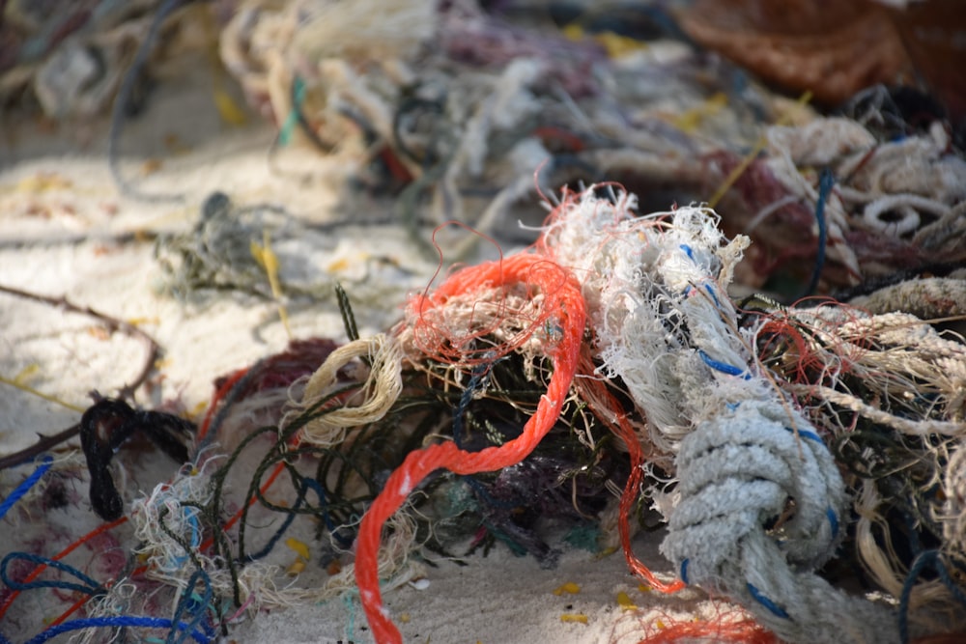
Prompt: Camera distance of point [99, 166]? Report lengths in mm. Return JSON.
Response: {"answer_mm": 1021}

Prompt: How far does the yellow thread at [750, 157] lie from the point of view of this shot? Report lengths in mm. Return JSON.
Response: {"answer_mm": 836}

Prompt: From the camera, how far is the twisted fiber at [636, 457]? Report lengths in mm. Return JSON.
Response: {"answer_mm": 639}

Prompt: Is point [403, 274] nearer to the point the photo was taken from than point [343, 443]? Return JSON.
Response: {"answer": false}

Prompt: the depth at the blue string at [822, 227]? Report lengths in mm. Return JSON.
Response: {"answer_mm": 752}

